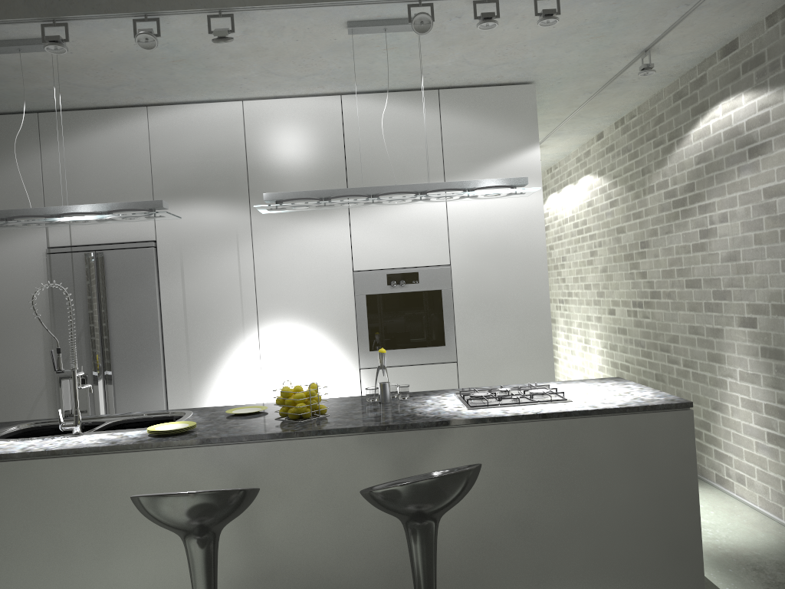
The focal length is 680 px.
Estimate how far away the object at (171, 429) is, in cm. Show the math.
Edge pixels: (147, 432), (195, 424)
True size ≈ 22.6 cm
Apparent size = √((195 − 147)² + (432 − 424)²) = 49 px
Depth = focal length × true size ÷ apparent size = 680 × 22.6 ÷ 49 = 313.6 cm
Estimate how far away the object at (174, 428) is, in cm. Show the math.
Edge pixels: (147, 431), (195, 423)
True size ≈ 22.4 cm
Apparent size = √((195 − 147)² + (431 − 423)²) = 49 px
Depth = focal length × true size ÷ apparent size = 680 × 22.4 ÷ 49 = 310.9 cm
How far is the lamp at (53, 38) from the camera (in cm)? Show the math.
Edge pixels: (54, 21), (54, 53)
True size ≈ 15.8 cm
Apparent size = 53 − 21 = 32 px
Depth = focal length × true size ÷ apparent size = 680 × 15.8 ÷ 32 = 335.8 cm
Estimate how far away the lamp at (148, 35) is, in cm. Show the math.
Edge pixels: (145, 16), (145, 49)
True size ≈ 16.5 cm
Apparent size = 49 − 16 = 33 px
Depth = focal length × true size ÷ apparent size = 680 × 16.5 ÷ 33 = 340.0 cm
